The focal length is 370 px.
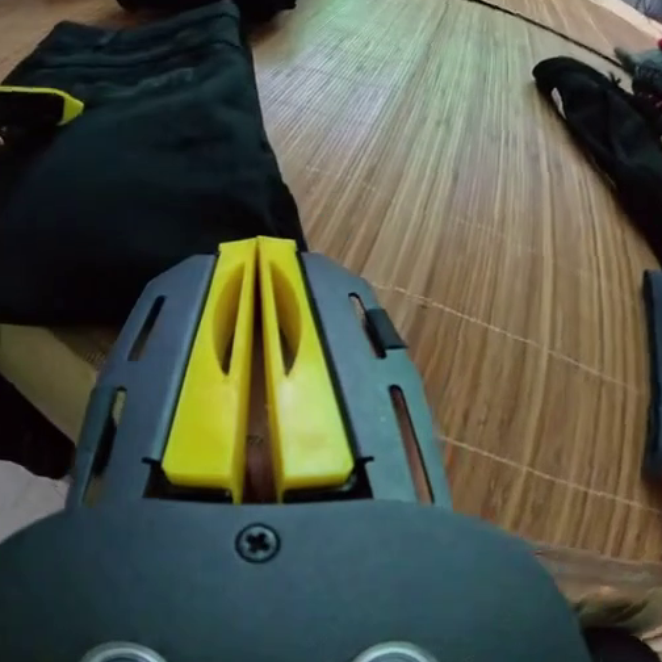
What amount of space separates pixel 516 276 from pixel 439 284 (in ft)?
0.198

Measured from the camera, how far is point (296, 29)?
356 mm

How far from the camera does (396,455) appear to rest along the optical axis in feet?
0.229

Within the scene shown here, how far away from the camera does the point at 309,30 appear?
35.7 cm

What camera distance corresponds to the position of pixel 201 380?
0.075 metres

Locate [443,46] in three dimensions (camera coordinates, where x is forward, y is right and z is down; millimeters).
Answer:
(374, 162, -353)

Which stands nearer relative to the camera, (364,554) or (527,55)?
(364,554)

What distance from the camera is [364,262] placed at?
0.739ft

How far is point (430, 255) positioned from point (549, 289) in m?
0.090

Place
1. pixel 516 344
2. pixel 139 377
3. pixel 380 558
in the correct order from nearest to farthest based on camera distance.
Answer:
pixel 380 558 → pixel 139 377 → pixel 516 344

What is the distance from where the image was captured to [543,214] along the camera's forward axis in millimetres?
264

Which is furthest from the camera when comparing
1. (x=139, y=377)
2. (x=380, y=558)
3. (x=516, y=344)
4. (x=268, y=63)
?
(x=268, y=63)

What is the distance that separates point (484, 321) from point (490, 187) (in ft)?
0.403

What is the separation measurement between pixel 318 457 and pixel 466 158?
294 millimetres

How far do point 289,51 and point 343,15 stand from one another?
153 millimetres

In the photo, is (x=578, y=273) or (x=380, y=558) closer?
(x=380, y=558)

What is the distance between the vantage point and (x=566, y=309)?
229mm

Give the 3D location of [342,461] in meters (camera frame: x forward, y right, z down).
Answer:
(0.068, 0.003, 0.025)

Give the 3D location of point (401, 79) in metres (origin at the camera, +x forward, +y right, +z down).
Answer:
(0.325, 0.083, -0.256)

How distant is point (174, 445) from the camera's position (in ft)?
0.213

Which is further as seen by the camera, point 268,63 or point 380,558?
point 268,63

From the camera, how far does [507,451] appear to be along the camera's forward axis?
186 mm
